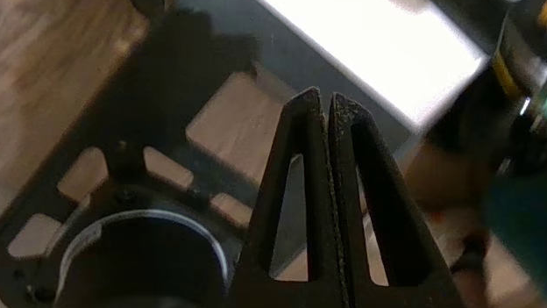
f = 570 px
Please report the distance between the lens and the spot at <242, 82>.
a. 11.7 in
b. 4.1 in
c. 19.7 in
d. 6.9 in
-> a
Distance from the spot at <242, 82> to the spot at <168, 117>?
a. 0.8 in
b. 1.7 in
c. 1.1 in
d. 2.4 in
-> b
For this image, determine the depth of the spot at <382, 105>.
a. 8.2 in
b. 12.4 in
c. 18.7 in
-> b
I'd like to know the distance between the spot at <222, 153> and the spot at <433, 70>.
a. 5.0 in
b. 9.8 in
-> a
